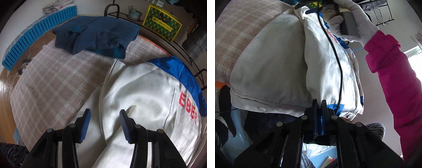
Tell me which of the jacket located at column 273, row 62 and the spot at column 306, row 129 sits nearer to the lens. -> The spot at column 306, row 129
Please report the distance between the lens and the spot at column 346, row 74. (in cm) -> 42 cm
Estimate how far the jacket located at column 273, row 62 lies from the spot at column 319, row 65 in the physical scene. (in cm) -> 9 cm
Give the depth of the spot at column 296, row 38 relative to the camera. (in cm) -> 18 cm
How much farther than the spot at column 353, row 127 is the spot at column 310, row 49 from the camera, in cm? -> 10 cm
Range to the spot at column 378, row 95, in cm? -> 101 cm
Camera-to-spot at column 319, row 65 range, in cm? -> 17 cm
